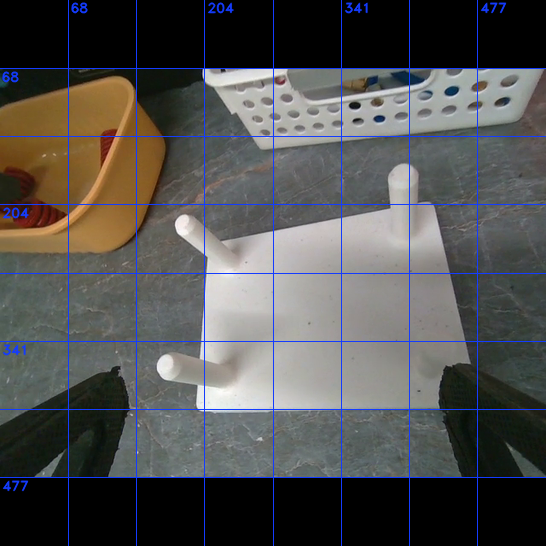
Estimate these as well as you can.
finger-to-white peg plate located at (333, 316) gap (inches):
4.4
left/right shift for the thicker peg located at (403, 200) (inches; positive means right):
2.5
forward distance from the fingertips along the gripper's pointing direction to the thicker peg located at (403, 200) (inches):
3.6
